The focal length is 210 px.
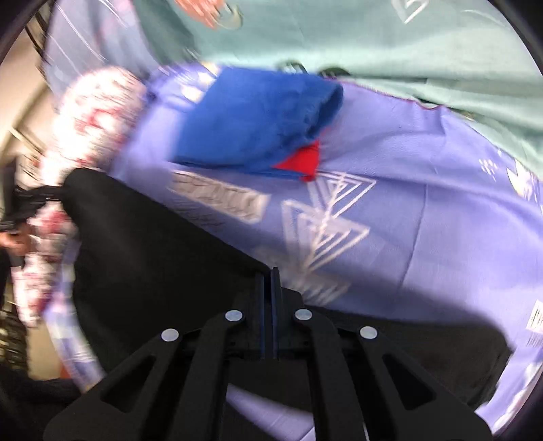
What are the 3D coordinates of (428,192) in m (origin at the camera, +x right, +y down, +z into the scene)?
(0.165, -0.032, 0.173)

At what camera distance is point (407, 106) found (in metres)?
0.191

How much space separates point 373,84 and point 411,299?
26.8 centimetres

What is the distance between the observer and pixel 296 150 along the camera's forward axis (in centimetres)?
20.9

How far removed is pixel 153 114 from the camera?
36.0cm

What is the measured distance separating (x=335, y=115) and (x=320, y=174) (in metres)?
0.086

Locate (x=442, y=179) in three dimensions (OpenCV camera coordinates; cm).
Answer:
(18.5, -4.8, 16.7)

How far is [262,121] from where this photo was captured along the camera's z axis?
0.205 metres

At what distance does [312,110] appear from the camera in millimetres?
193

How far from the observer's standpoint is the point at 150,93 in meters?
0.389

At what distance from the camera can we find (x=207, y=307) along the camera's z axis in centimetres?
15.6

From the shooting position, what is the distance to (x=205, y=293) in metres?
0.161

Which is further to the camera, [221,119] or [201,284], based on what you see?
[221,119]

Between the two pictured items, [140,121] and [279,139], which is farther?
[140,121]

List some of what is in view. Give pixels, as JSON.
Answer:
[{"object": "pants", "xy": [162, 258]}]

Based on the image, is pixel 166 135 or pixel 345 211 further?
pixel 166 135

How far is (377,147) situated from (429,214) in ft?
0.303

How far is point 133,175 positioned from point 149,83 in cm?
26.3
